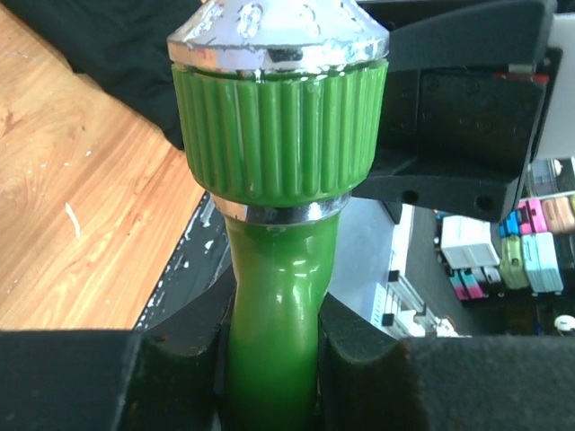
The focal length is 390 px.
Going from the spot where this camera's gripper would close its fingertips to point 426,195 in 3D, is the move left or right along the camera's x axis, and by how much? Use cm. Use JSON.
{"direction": "right", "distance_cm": 7.0}

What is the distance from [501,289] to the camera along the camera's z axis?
372.2 centimetres

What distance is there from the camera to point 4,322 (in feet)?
0.99

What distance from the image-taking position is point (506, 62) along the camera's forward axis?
0.472 feet

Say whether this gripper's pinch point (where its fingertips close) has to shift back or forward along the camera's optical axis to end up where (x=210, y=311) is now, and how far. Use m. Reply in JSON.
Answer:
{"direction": "back", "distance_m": 0.059}

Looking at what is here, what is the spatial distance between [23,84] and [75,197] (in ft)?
0.37

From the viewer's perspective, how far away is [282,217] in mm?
75

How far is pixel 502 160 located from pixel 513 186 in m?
0.01

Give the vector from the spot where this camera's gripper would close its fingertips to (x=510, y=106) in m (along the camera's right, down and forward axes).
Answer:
(0.095, -0.064, 0.008)

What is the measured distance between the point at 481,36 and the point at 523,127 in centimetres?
4.2

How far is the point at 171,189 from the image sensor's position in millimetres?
459

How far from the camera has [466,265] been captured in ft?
11.91

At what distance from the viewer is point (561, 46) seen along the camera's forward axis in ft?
0.48

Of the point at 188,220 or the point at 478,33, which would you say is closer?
the point at 478,33

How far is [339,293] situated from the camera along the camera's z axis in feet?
2.35

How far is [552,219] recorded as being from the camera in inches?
142.57

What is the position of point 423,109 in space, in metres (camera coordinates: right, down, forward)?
(0.061, -0.048, 0.177)

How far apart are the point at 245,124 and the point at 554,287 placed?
13.767ft

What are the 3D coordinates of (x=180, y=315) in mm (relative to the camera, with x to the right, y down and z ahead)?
(-24, 23, 87)

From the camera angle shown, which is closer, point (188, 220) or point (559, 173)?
point (188, 220)

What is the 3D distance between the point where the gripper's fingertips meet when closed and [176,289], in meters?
0.32

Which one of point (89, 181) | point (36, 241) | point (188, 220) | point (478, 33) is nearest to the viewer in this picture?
point (478, 33)

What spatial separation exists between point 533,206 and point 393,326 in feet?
11.78

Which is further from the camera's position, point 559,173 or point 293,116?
point 559,173

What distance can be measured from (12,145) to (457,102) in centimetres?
35.5

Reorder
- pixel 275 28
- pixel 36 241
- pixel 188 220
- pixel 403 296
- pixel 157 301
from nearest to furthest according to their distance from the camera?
pixel 275 28 → pixel 36 241 → pixel 157 301 → pixel 188 220 → pixel 403 296

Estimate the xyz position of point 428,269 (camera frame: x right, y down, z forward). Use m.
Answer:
(1.235, 0.480, 3.459)
